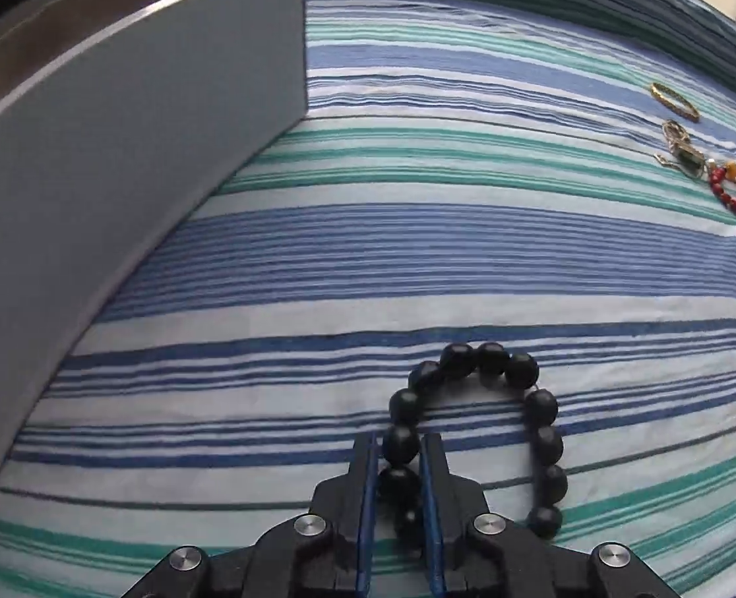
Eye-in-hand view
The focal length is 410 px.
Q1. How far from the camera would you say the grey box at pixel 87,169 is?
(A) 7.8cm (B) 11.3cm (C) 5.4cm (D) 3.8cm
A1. B

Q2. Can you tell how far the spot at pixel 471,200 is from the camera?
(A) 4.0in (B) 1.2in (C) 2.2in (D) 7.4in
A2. D

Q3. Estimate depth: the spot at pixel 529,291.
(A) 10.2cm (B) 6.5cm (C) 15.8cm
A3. C

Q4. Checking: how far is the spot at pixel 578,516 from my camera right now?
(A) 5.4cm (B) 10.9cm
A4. B

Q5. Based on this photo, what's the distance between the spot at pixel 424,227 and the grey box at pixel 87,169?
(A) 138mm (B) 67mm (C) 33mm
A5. A

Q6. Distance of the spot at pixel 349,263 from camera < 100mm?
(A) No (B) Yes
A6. A

